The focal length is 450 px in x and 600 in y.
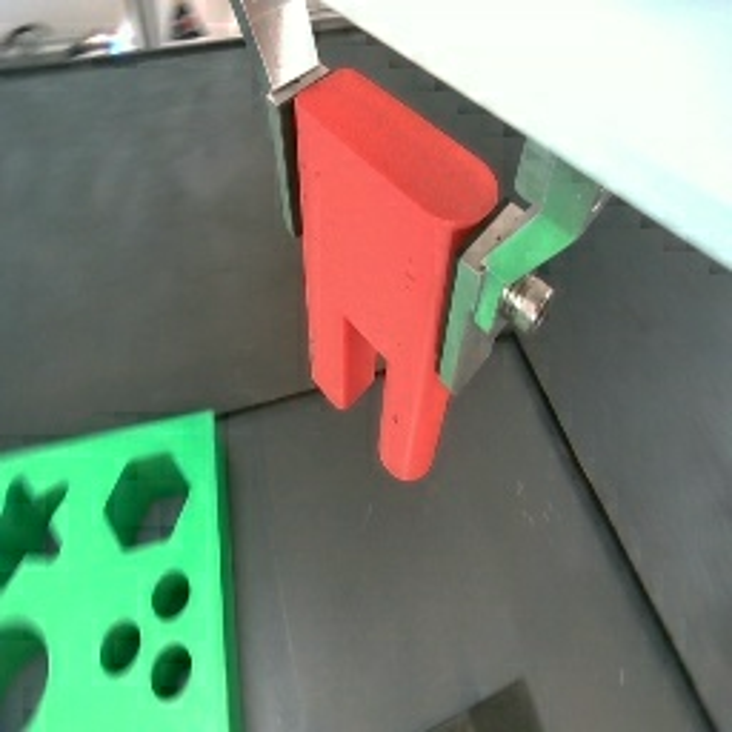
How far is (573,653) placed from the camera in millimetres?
305

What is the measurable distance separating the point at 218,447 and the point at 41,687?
0.15 m

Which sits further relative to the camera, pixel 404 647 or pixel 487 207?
pixel 404 647

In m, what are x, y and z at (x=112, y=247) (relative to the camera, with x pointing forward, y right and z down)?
(0.329, -0.181, -0.066)

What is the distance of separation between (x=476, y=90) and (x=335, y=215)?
2.48 inches

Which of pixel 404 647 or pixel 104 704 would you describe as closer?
pixel 104 704

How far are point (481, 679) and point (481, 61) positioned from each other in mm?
301

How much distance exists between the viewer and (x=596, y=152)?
67mm

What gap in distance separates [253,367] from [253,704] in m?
0.18

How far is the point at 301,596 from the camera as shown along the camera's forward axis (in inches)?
12.31

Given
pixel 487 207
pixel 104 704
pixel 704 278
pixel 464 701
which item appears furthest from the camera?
pixel 704 278

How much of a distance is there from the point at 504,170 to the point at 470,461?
0.20m

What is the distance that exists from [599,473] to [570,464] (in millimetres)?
24

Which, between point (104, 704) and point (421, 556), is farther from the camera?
point (421, 556)

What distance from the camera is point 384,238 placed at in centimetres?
12.2

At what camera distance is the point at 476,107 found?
0.38 metres

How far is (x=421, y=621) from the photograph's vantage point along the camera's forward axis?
309mm

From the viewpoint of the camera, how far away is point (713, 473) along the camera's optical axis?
0.31m

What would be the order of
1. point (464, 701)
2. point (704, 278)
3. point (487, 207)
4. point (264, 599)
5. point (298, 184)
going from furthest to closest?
point (704, 278) > point (264, 599) > point (464, 701) > point (298, 184) > point (487, 207)

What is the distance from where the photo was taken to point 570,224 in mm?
90

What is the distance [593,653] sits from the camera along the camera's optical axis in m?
0.30

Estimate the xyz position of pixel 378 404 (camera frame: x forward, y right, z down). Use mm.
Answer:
(389, 19, 25)

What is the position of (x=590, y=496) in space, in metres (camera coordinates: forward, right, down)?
(0.359, 0.189, 0.079)
